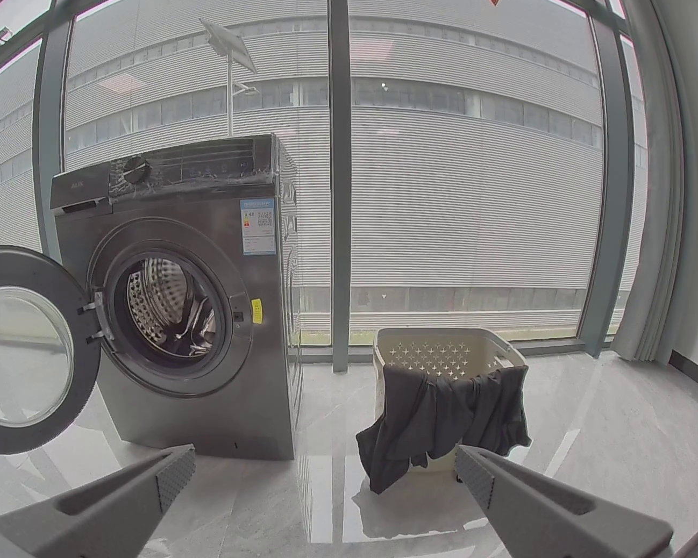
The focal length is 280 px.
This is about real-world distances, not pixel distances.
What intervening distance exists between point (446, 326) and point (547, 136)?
3.540 ft

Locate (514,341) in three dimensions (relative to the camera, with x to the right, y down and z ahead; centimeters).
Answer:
(92.0, 32.1, 141.1)

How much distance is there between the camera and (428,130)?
3.685ft

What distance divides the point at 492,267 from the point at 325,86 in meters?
1.102

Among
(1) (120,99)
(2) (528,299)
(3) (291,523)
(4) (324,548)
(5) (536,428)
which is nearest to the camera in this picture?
(4) (324,548)

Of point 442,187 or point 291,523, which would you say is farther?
point 442,187

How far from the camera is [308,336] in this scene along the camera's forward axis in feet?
4.224

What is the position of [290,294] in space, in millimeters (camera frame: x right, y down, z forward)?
(-141, 36, 664)

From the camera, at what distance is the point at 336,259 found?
3.526ft

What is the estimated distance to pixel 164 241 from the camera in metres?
0.516

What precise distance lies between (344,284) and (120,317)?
0.779 metres

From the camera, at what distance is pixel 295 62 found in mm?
1009

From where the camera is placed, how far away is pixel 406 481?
0.643 m

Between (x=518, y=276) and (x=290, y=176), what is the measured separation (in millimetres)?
1203

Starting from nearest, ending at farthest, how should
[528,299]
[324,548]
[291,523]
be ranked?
[324,548] < [291,523] < [528,299]

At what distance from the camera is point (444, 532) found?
1.612 ft

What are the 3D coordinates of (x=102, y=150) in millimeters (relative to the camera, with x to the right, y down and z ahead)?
(-1165, -668, 994)

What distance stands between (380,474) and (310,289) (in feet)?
2.662

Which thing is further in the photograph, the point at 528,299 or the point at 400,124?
the point at 528,299

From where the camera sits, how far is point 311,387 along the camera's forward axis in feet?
3.514

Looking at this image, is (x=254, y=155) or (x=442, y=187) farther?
(x=442, y=187)

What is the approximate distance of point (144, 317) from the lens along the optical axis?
0.635 meters

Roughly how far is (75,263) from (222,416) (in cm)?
55.1
